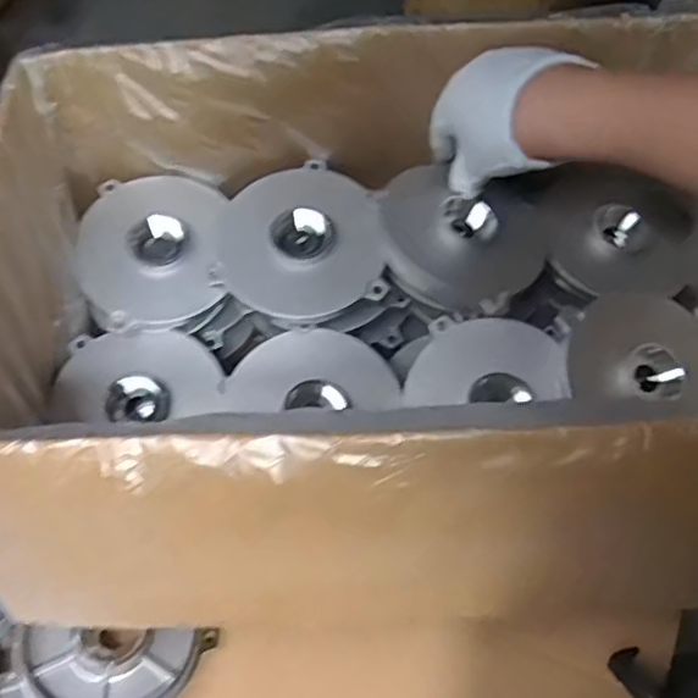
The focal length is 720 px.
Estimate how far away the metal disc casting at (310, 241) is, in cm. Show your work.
Endpoints: (216, 245), (383, 245)
Physical size ≈ 10.9 cm
Apparent size = 383 - 216 = 167 px
Distance = focal length × physical size / apparent size = 720 × 10.9 / 167 = 47.0 cm
